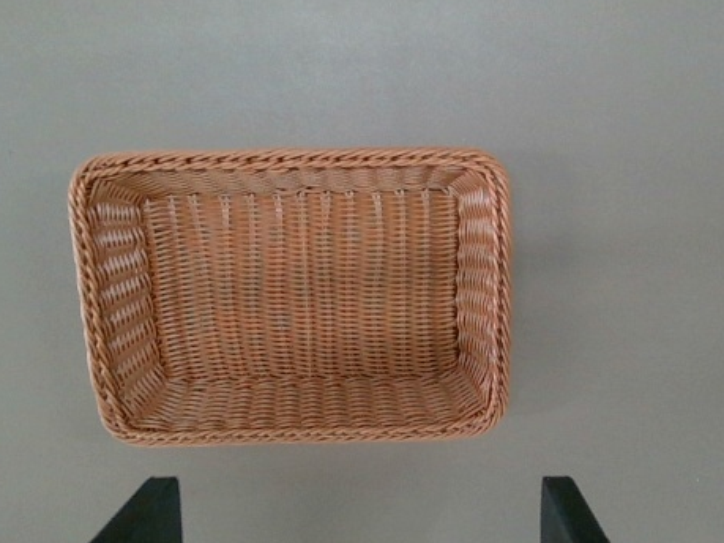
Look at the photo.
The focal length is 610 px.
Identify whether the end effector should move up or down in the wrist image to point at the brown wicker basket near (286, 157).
Shift up.
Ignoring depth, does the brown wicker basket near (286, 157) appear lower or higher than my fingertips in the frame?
The brown wicker basket near (286, 157) is higher in the frame.
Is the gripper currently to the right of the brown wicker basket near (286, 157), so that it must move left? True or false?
True.
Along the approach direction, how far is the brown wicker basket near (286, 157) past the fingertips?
12.7 inches from the fingertips.
